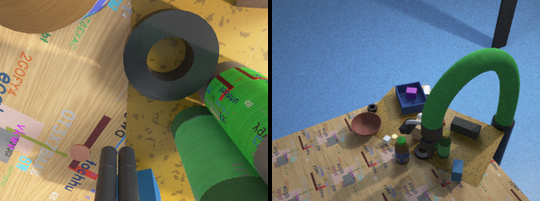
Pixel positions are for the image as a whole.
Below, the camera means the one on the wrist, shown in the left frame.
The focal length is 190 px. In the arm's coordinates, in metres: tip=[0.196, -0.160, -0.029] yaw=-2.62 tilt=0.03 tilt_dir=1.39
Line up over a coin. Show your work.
Coin: at (79, 152)
Where the gripper would land: (119, 105)
Error right in the image ≈ -0.040 m
Error up in the image ≈ -0.057 m
Image right, in the arm's axes = (cos(yaw), sin(yaw)) = (cos(-2.62), sin(-2.62)) = (-0.867, -0.498)
Image up, in the arm's axes = (-sin(yaw), cos(yaw)) = (0.498, -0.867)
Move = error right · image right + error up · image up = -0.040 · (-0.867, -0.498) + (-0.057) · (0.498, -0.867) = (0.006, 0.069) m
Target = tip + move = (0.196, -0.160) + (0.006, 0.069) = (0.202, -0.091) m
Length of the move = √(0.006² + 0.069²) = 0.069 m
Lined up to begin with (within 0.02 m)? 0.069 ≥ 0.02, so no
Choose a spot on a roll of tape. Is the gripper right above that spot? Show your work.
Roll of tape: at (189, 67)
Where the gripper would land: (119, 105)
Error right in the image ≈ 0.049 m
Error up in the image ≈ 0.043 m
Image right, in the arm's axes = (cos(yaw), sin(yaw)) = (cos(-2.62), sin(-2.62)) = (-0.867, -0.498)
Image up, in the arm's axes = (-sin(yaw), cos(yaw)) = (0.498, -0.867)
Move = error right · image right + error up · image up = 0.049 · (-0.867, -0.498) + 0.043 · (0.498, -0.867) = (-0.021, -0.062) m
Target = tip + move = (0.196, -0.160) + (-0.021, -0.062) = (0.175, -0.222) m
Length of the move = √((-0.021)² + (-0.062)²) = 0.065 m
Lined up (within 0.02 m)? 0.065 ≥ 0.02, so no
